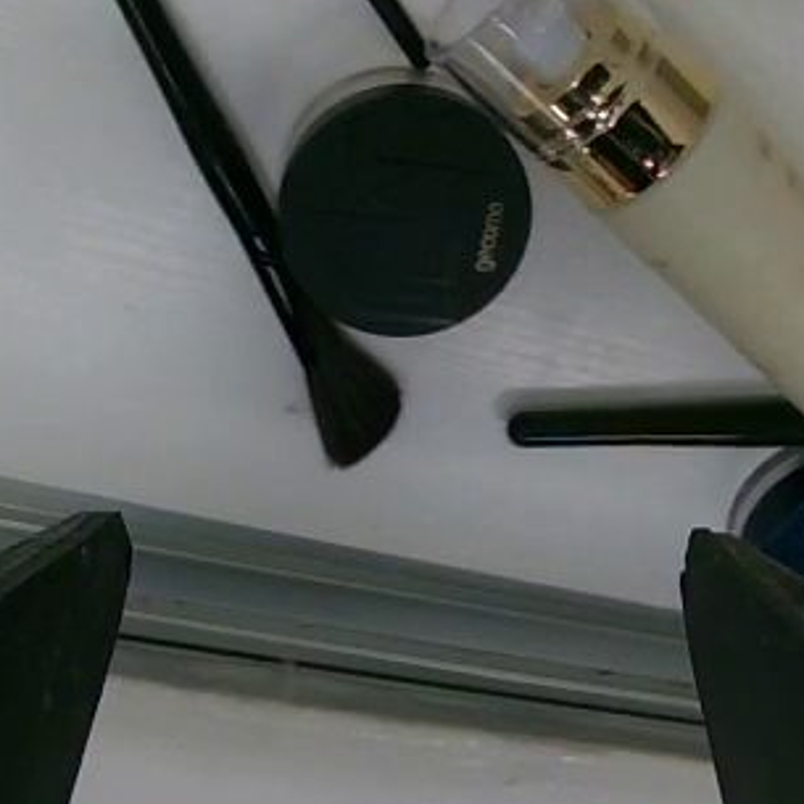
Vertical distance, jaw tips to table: 14.5 centimetres
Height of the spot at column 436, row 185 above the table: 2.6 centimetres
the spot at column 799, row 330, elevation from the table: 3.6 centimetres
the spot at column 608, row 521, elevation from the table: 0.0 centimetres
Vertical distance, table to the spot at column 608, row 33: 3.1 centimetres
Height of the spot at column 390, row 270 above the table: 2.6 centimetres
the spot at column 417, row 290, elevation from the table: 2.6 centimetres
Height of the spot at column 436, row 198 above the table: 2.6 centimetres
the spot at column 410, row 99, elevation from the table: 2.6 centimetres
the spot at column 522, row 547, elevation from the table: 0.0 centimetres
